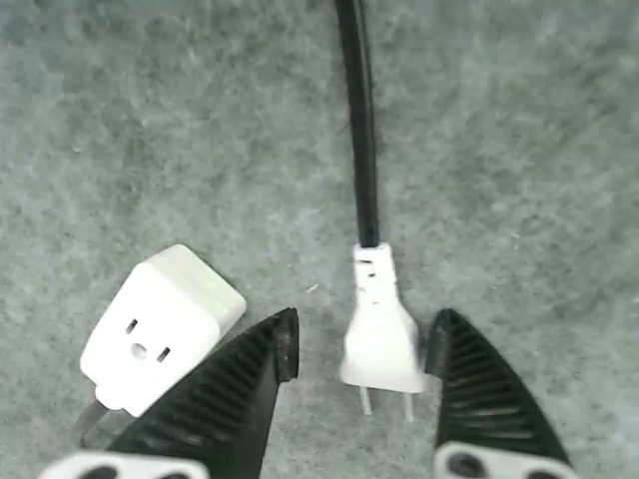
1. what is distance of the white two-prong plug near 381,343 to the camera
Around 11.9 cm.
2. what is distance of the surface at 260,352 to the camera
Around 10.8 cm.
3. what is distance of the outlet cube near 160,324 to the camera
Around 12.1 cm.
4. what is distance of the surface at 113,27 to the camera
Around 11.2 cm.
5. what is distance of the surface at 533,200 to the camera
Around 9.9 cm.
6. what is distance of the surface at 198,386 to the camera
Around 9.4 cm.
